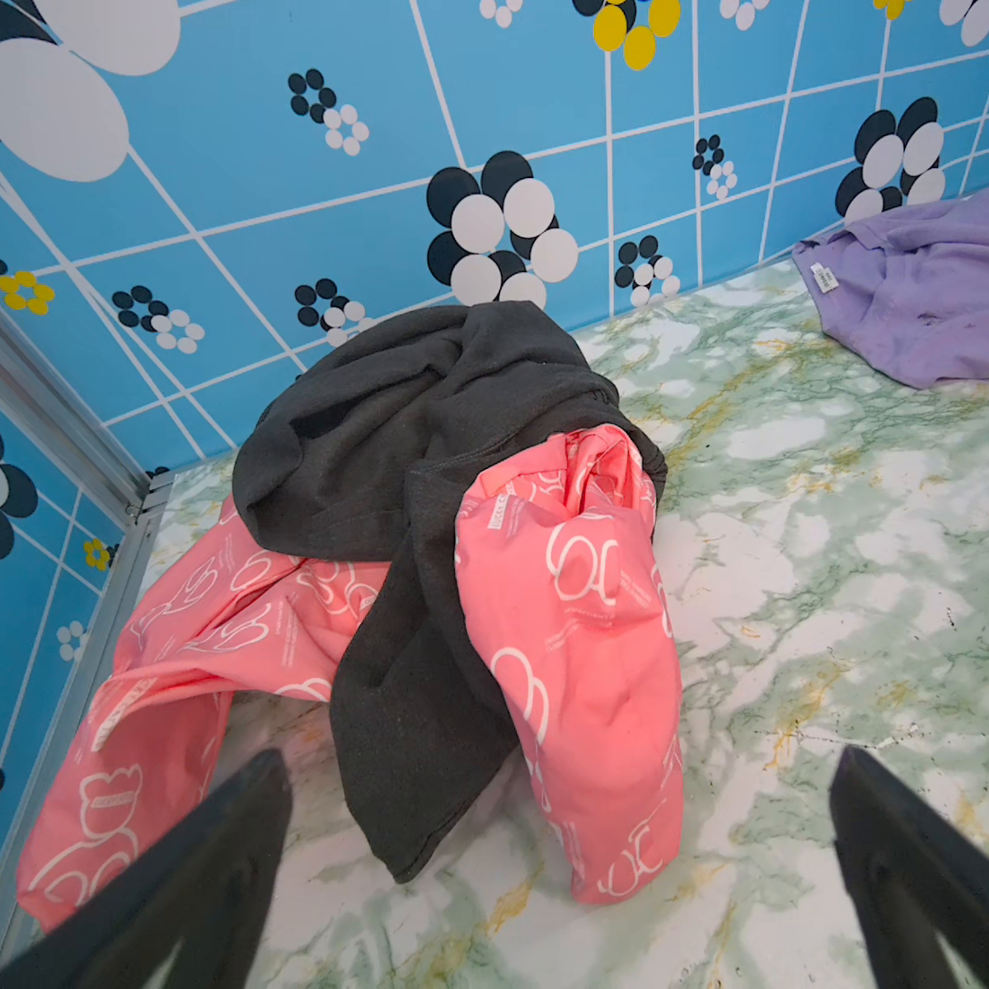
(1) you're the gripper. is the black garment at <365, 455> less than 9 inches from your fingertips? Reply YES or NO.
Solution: NO.
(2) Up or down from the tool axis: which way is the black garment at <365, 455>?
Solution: Down.
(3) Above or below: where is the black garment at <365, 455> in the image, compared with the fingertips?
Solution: Above.
